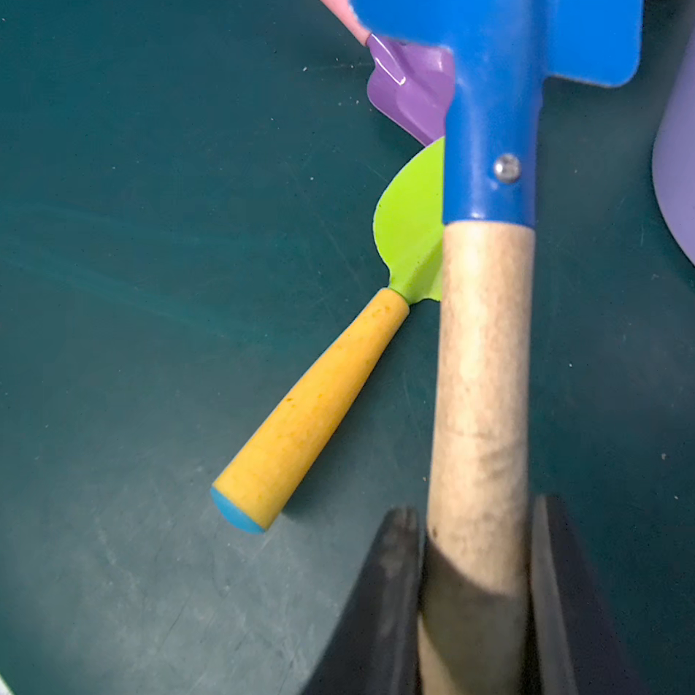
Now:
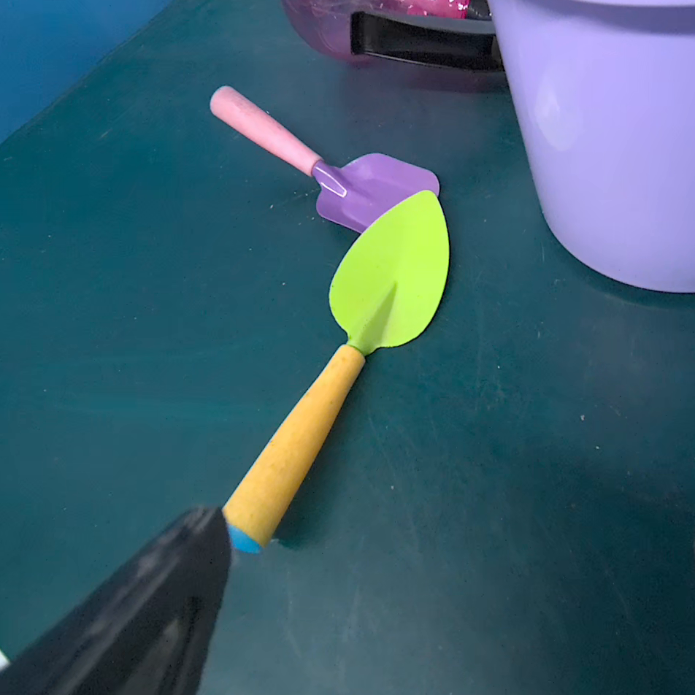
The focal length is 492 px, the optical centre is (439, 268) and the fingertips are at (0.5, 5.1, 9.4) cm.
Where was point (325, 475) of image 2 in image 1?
[342, 444]
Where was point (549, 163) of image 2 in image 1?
out of view
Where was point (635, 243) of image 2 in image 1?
out of view
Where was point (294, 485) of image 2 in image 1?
[311, 460]
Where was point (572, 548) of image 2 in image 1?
[631, 605]
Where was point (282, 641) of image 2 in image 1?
[273, 629]
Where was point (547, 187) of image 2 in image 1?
[673, 158]
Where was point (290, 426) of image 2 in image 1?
[315, 384]
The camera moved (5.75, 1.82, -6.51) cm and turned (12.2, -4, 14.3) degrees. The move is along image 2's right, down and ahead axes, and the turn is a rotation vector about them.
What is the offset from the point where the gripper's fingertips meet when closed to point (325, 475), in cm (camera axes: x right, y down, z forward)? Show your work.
Match in image 1: (342, 444)
Lens distortion: small
With the camera's turn undone = (342, 444) rotated by (-12.2, 4, -14.3) degrees = (433, 588)
Shift in y = 588 - 475 = 113 px
Pixels from centre = 588 - 268 = 320 px
Depth = (focal length * move down - pixels from centre * move ahead) / shift = (492 * 1.82 - 320 * (-6.51)) / 113 = (895.44 - (-2083.2)) / 113 = 2978.64 / 113 = 26.4 cm
Right of the camera ≈ -6.1 cm
Down from the camera ≈ 10.4 cm
Offset = (right, down, depth) - fingertips = (-6.1, 10.4, 26.4) - (0.5, 5.1, 9.4) = (-6.6, 5.3, 17.0) cm
Between the fingers? no
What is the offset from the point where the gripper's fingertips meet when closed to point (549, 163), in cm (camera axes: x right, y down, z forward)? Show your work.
Match in image 1: out of view, so can't triangulate
Depth ≈ 25.7 cm
Right of the camera ≈ 5.7 cm
Down from the camera ≈ -5.1 cm
Offset = (right, down, depth) - fingertips = (5.7, -5.1, 25.7) - (0.5, 5.1, 9.4) = (5.2, -10.2, 16.3) cm
Between the fingers? no
